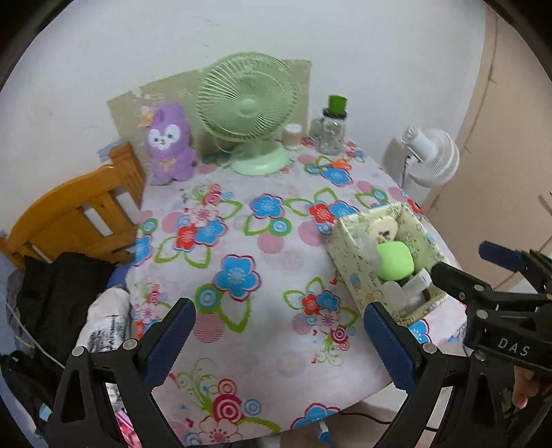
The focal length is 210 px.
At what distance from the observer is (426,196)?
1298 mm

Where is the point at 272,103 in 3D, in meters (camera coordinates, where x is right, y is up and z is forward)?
(-0.011, 0.273, 0.358)

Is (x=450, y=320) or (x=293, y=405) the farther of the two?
(x=450, y=320)

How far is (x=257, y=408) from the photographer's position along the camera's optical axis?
0.804 feet

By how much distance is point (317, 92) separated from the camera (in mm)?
560

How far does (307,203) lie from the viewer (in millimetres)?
486

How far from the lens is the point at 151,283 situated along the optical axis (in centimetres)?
36.4

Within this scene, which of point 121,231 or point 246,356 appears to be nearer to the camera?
point 246,356

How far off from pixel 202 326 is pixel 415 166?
96.5 cm

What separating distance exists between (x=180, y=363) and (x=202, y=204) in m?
0.356

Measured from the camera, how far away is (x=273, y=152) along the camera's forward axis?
1.894 ft

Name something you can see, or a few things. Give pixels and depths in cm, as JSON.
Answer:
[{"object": "box", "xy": [348, 261], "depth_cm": 32.5}]

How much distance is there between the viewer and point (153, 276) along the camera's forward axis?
1.219 ft

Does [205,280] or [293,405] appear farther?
[205,280]

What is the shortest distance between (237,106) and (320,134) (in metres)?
0.312

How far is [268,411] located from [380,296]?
23.7 centimetres

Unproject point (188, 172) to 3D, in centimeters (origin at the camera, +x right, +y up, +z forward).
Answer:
(-25.0, 19.1, 53.6)

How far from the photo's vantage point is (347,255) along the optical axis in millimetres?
326
